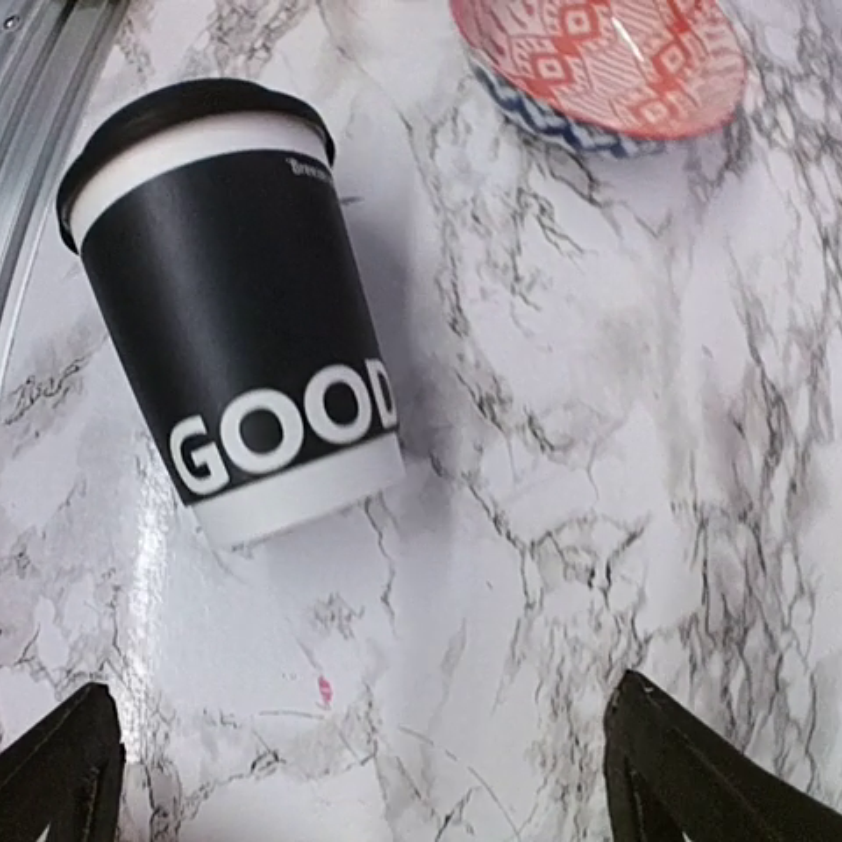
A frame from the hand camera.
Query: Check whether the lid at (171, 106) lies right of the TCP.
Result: No.
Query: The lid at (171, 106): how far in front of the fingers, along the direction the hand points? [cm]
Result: About 9.6 cm.
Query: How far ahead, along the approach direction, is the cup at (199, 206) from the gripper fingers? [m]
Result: About 0.083 m.
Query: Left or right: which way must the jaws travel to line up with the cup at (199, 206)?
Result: Left.
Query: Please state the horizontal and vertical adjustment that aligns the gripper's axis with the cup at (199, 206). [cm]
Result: Left 3.9 cm; up 7.3 cm.
